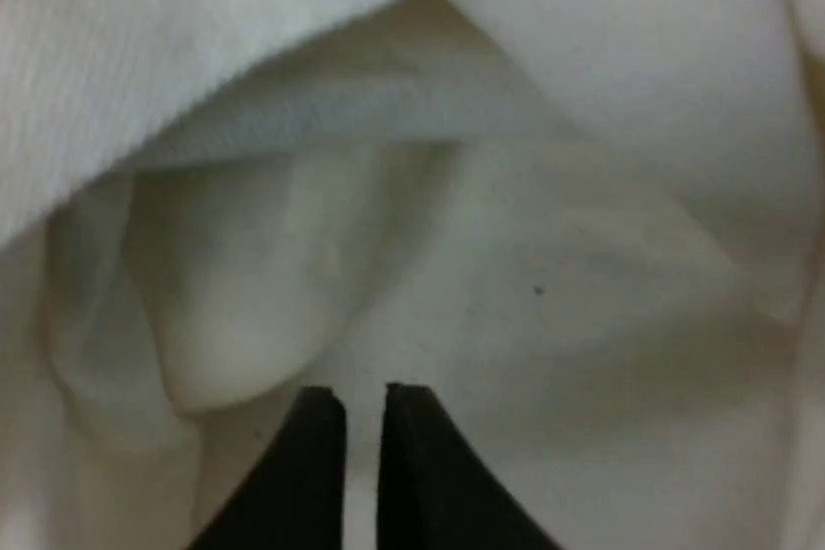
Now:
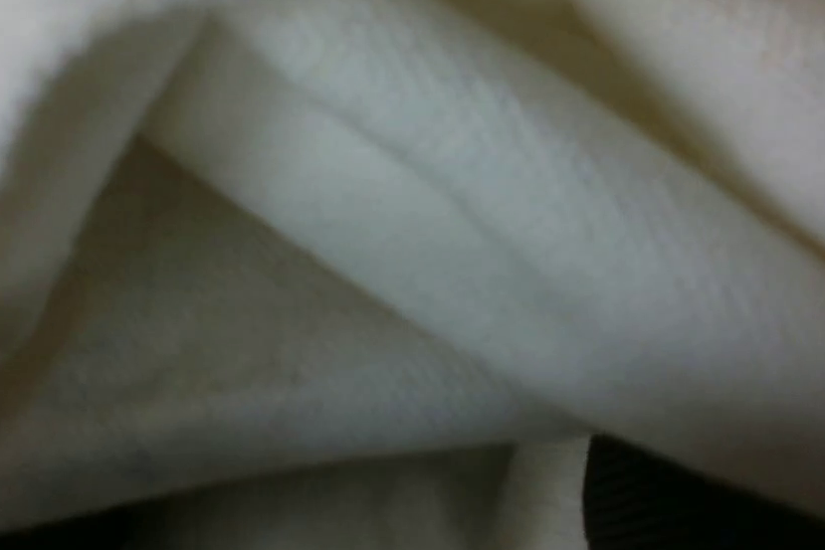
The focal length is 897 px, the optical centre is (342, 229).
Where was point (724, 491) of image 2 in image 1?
on the gripper
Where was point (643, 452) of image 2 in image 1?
on the gripper
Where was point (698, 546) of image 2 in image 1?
on the gripper
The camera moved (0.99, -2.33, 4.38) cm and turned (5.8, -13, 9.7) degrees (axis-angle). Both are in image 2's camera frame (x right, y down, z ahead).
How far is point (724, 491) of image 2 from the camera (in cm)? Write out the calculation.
In image 1: it moves with the camera, so can't triangulate
Depth by eye: about 8.7 cm
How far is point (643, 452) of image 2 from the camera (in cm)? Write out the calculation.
In image 1: it moves with the camera, so can't triangulate
Depth by eye: about 9.6 cm
